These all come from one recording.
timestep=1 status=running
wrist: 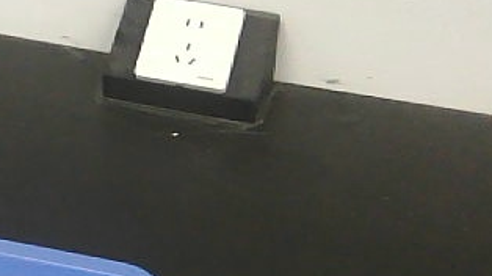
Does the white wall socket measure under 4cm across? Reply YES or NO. NO
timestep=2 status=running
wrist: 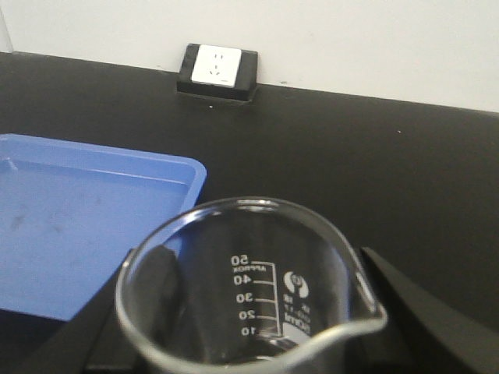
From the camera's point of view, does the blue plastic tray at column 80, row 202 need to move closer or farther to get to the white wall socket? farther
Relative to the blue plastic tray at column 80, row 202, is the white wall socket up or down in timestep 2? up
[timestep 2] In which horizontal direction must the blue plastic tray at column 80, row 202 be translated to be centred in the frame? right
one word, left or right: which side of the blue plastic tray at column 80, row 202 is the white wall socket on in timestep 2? right
